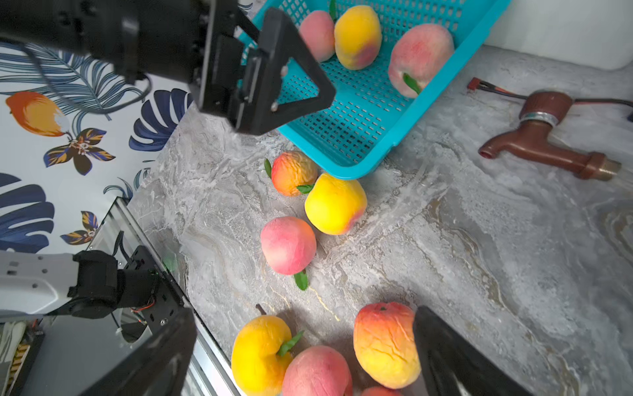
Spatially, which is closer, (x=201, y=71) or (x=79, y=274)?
(x=201, y=71)

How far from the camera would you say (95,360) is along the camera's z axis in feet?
1.483

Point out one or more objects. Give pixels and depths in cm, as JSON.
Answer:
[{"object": "wrinkled orange peach", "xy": [385, 342], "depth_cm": 20.9}]

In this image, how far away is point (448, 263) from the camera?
263 millimetres

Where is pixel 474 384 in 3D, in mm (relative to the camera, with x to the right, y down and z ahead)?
(49, 51, 64)

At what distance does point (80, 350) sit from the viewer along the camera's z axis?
1.576 ft

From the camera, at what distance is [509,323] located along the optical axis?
0.744 ft

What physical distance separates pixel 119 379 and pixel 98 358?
0.601 metres

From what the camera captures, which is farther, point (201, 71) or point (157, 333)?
point (201, 71)

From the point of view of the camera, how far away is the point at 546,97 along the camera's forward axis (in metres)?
0.238

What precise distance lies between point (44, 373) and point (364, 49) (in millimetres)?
923

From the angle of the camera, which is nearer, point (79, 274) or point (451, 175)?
point (451, 175)

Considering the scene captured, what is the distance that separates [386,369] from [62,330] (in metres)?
0.749

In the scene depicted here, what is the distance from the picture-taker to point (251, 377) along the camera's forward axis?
0.809ft

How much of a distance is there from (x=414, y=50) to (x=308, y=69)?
19.2 centimetres

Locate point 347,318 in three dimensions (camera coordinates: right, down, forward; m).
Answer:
(0.054, 0.152, 0.289)

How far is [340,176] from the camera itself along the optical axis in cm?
23.7

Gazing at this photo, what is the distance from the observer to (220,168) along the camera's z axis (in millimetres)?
479
